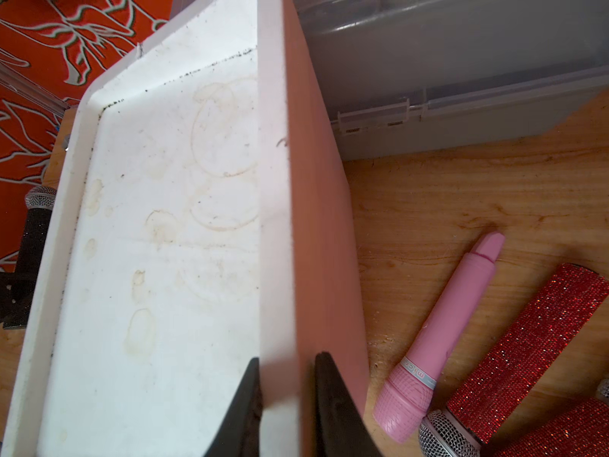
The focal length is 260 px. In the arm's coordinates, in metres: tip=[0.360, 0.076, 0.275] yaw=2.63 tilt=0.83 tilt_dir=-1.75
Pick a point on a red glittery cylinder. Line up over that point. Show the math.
Red glittery cylinder: pixel (555, 315)
Going straight down, the gripper lands at: (293, 369)
Gap right in the picture ~ 0.184 m
Gap up in the picture ~ 0.017 m
Picture right, in the arm's axes = (cos(yaw), sin(yaw)) = (cos(2.63), sin(2.63)) = (-0.872, 0.490)
Picture up, in the arm's axes = (-sin(yaw), cos(yaw)) = (-0.490, -0.872)
Move = gap right * picture right + gap up * picture up = 0.184 * (-0.872, 0.490) + 0.017 * (-0.490, -0.872) = (-0.169, 0.075) m
New position = tip + move = (0.360, 0.076) + (-0.169, 0.075) = (0.191, 0.151) m
Length of the move = sqrt((-0.169)**2 + 0.075**2) = 0.185 m
Lined up to begin with (within 0.02 m)? 0.185 >= 0.02, so no
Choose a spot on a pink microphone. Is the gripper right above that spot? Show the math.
Pink microphone: pixel (405, 395)
Going straight down, the gripper lands at: (293, 369)
Gap right in the picture ~ 0.043 m
Gap up in the picture ~ -0.058 m
Picture right, in the arm's axes = (cos(yaw), sin(yaw)) = (cos(2.63), sin(2.63)) = (-0.872, 0.490)
Picture up, in the arm's axes = (-sin(yaw), cos(yaw)) = (-0.490, -0.872)
Move = gap right * picture right + gap up * picture up = 0.043 * (-0.872, 0.490) + (-0.058) * (-0.490, -0.872) = (-0.009, 0.072) m
New position = tip + move = (0.360, 0.076) + (-0.009, 0.072) = (0.351, 0.148) m
Length of the move = sqrt((-0.009)**2 + 0.072**2) = 0.073 m
Lined up (within 0.02 m)? 0.073 >= 0.02, so no
